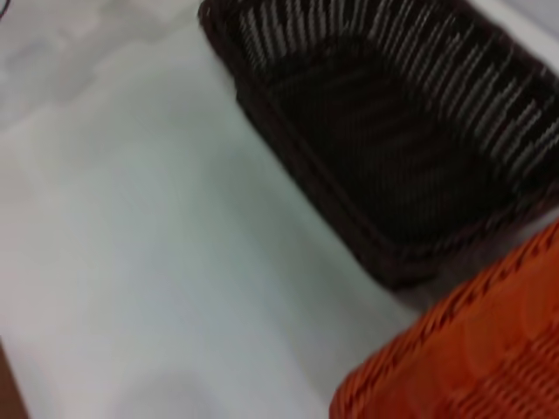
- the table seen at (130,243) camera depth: 17 in
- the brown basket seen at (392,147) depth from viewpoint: 18 in
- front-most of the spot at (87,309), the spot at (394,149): the spot at (87,309)
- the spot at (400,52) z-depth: 20 in
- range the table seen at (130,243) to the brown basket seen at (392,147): 9 in
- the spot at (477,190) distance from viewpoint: 17 in
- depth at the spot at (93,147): 19 in
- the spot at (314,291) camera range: 16 in
